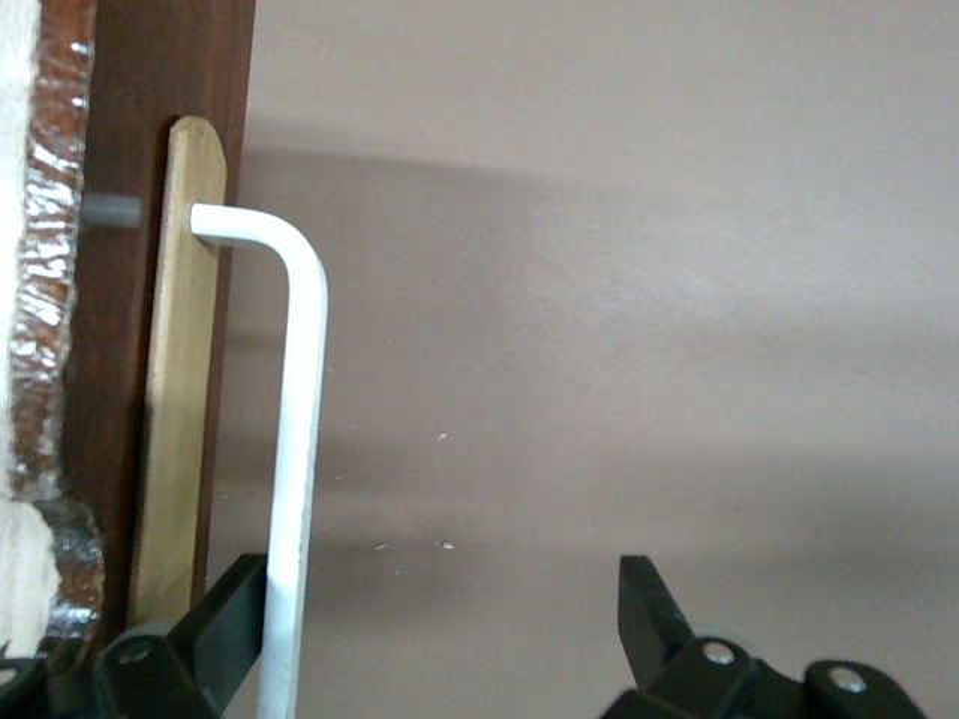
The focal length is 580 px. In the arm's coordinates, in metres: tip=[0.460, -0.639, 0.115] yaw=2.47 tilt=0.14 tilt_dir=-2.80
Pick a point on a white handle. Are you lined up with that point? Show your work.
White handle: at (221, 225)
Where the gripper would land: (446, 498)
Offset right in the picture ≈ -0.052 m
Offset up in the picture ≈ 0.096 m
Picture right, in the arm's axes = (cos(yaw), sin(yaw)) = (cos(2.47), sin(2.47)) = (-0.783, 0.622)
Picture up, in the arm's axes = (-sin(yaw), cos(yaw)) = (-0.622, -0.783)
Move = offset right · picture right + offset up · picture up = -0.052 · (-0.783, 0.622) + 0.096 · (-0.622, -0.783) = (-0.019, -0.108) m
New position = tip + move = (0.460, -0.639) + (-0.019, -0.108) = (0.441, -0.747) m
Length of the move = √((-0.019)² + (-0.108)²) = 0.110 m
Lined up (within 0.02 m)? 0.110 ≥ 0.02, so no
